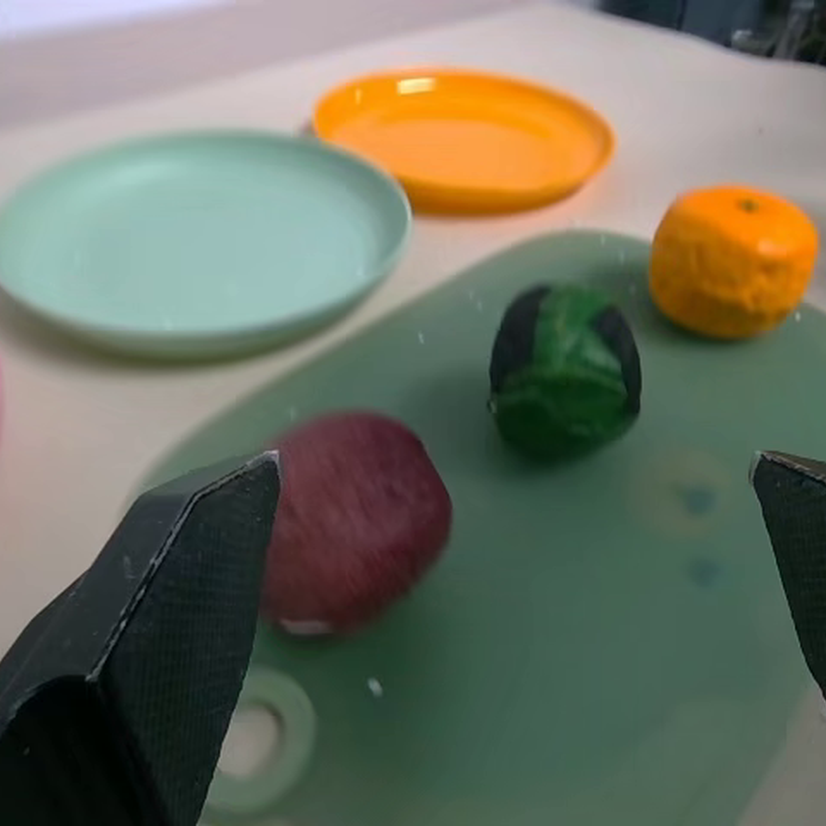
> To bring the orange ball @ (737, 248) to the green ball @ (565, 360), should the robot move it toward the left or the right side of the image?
left
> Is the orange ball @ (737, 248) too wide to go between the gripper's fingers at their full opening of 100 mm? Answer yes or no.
no
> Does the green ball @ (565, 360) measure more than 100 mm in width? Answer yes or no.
no
